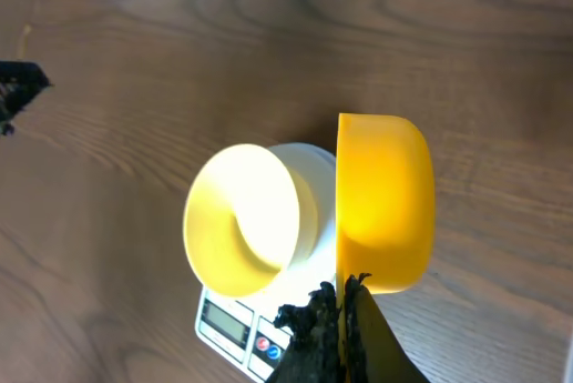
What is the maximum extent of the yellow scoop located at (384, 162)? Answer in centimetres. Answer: 5.7 cm
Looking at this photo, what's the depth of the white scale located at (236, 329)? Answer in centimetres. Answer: 34.3 cm
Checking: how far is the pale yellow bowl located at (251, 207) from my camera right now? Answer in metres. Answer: 0.325 m
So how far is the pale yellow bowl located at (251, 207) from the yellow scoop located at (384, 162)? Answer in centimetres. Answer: 23.5 cm
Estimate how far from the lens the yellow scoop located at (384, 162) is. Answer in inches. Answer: 4.3 in
